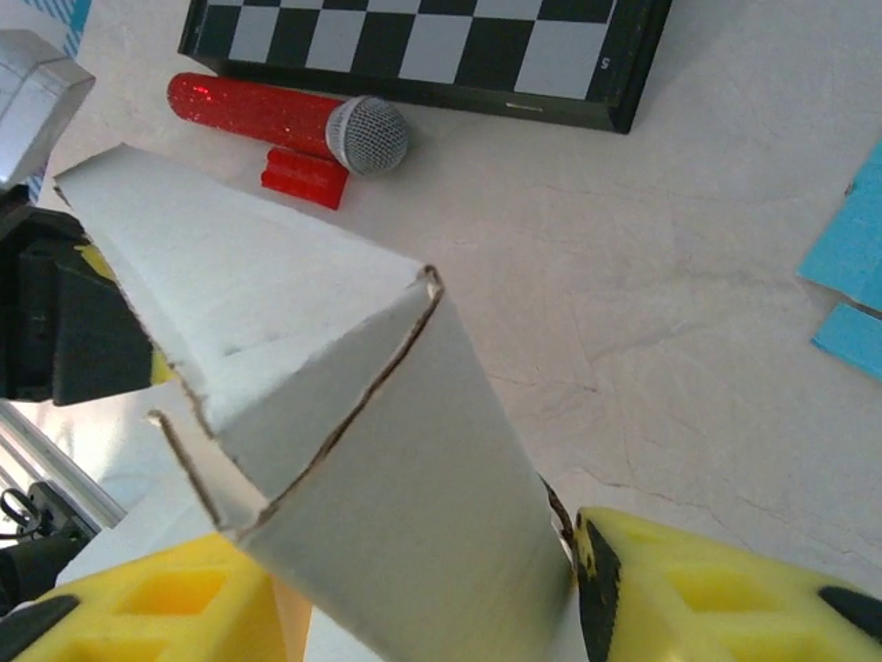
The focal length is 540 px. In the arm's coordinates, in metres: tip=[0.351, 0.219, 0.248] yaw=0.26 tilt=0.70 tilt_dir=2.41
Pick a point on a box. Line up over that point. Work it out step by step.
Box: pixel (347, 444)
Where the gripper would land: (443, 537)
Offset right in the picture ≈ 0.008 m, after correcting for the viewing angle (in raw pixels, the point is left of the landing spot)
Offset up in the picture ≈ 0.020 m
Picture right, in the arm's axes = (cos(yaw), sin(yaw)) = (cos(0.26), sin(0.26)) = (0.966, 0.257)
Picture up, in the arm's axes = (-sin(yaw), cos(yaw)) = (-0.257, 0.966)
Move = offset right × picture right + offset up × picture up = 0.008 × (0.966, 0.257) + 0.020 × (-0.257, 0.966) = (0.003, 0.021) m
New position = tip + move = (0.351, 0.219) + (0.003, 0.021) = (0.354, 0.240) m
Distance to move = √(0.003² + 0.021²) = 0.021 m
Lined up to begin with (within 0.02 m)? 0.021 ≥ 0.02, so no
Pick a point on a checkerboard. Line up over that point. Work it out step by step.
Checkerboard: pixel (531, 51)
Where the gripper would land: (443, 537)
Offset right in the picture ≈ -0.029 m, after correcting for the viewing angle (in raw pixels, the point is right of the landing spot)
Offset up in the picture ≈ 0.210 m
Picture right, in the arm's axes = (cos(yaw), sin(yaw)) = (cos(0.26), sin(0.26)) = (0.966, 0.257)
Picture up, in the arm's axes = (-sin(yaw), cos(yaw)) = (-0.257, 0.966)
Move = offset right × picture right + offset up × picture up = -0.029 × (0.966, 0.257) + 0.210 × (-0.257, 0.966) = (-0.082, 0.195) m
New position = tip + move = (0.351, 0.219) + (-0.082, 0.195) = (0.269, 0.414) m
Distance to move = √((-0.082)² + 0.195²) = 0.212 m
Lined up to begin with (within 0.02 m)? 0.212 ≥ 0.02, so no
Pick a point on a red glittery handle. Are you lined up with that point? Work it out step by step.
Red glittery handle: pixel (285, 117)
Where the gripper would land: (443, 537)
Offset right in the picture ≈ -0.206 m
Offset up in the picture ≈ 0.218 m
Picture right, in the arm's axes = (cos(yaw), sin(yaw)) = (cos(0.26), sin(0.26)) = (0.966, 0.257)
Picture up, in the arm's axes = (-sin(yaw), cos(yaw)) = (-0.257, 0.966)
Move = offset right × picture right + offset up × picture up = -0.206 × (0.966, 0.257) + 0.218 × (-0.257, 0.966) = (-0.255, 0.158) m
New position = tip + move = (0.351, 0.219) + (-0.255, 0.158) = (0.096, 0.377) m
Distance to move = √((-0.255)² + 0.158²) = 0.300 m
Lined up (within 0.02 m)? 0.300 ≥ 0.02, so no
